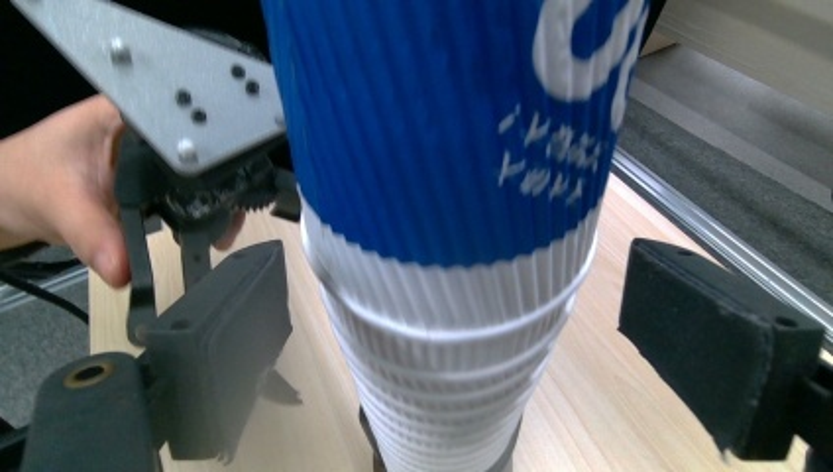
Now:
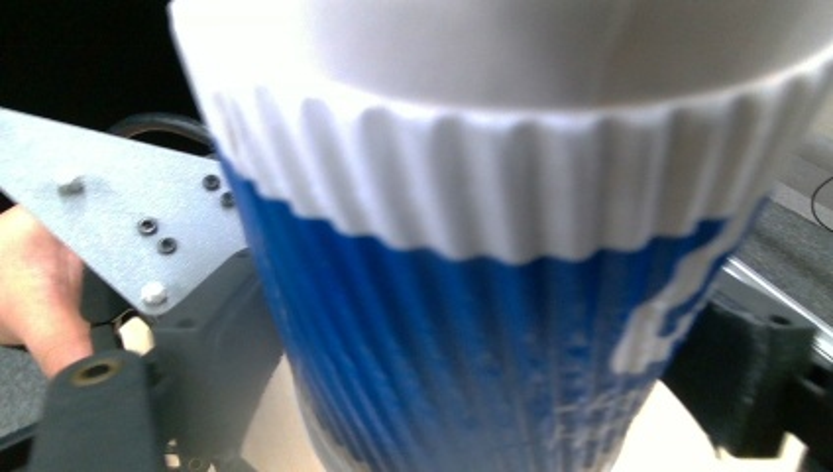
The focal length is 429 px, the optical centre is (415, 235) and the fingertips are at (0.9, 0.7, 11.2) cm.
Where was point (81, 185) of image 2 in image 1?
[129, 54]
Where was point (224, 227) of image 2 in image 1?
[248, 110]
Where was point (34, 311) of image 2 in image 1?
[67, 203]
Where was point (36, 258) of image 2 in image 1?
[70, 159]
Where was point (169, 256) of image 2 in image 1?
[201, 126]
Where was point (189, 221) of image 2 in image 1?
[218, 100]
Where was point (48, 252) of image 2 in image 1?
[80, 155]
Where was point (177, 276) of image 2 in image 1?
[207, 142]
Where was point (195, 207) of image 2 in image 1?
[224, 89]
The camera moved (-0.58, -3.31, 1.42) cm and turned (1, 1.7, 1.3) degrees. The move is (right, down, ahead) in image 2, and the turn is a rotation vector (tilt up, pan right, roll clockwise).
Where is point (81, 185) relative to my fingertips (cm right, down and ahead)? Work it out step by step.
In image 1: (129, 54)
Lens distortion: small
Corrected for the turn = (129, 54) rotated by (-1, -1.7, -1.3) degrees = (108, 66)
Parallax in y = 66 − 185 = -119 px
Pixels from centre = 66 − 235 = -169 px
Depth = (focal length × move down − pixels from centre × move ahead) / parallax = (429 × (-3.31) − (-169) × 1.42) / (-119) = (-1419.99 − (-239.98)) / (-119) = -1180.01 / (-119) = 9.9 cm
Right of the camera = (x − centre x) × depth / focal length = (81 − 415) × 9.9 / 429 = -7.7 cm
Down from the camera = (y − centre y) × depth / focal length = (185 − 235) × 9.9 / 429 = -1.2 cm
Offset = (right, down, depth) − fingertips = (-7.7, -1.2, 9.9) − (0.9, 0.7, 11.2) = (-8.6, -1.9, -1.3) cm
Would closing now pinch that exact spot? no
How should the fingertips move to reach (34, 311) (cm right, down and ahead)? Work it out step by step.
In image 1: (67, 203)
Lens distortion: small
Corrected for the turn = (67, 203) rotated by (-1, -1.7, -1.3) degrees = (45, 218)
Parallax in y = 218 − 311 = -93 px
Pixels from centre = 218 − 235 = -17 px
Depth = (focal length × move down − pixels from centre × move ahead) / parallax = (429 × (-3.31) − (-17) × 1.42) / (-93) = (-1419.99 − (-24.14)) / (-93) = -1395.85 / (-93) = 15.0 cm
Right of the camera ≈ -13.5 cm
Down from the camera ≈ 2.7 cm
Offset = (right, down, depth) − fingertips = (-13.5, 2.7, 15.0) − (0.9, 0.7, 11.2) = (-14.4, 2.0, 3.8) cm
Would closing now pinch that exact spot? no
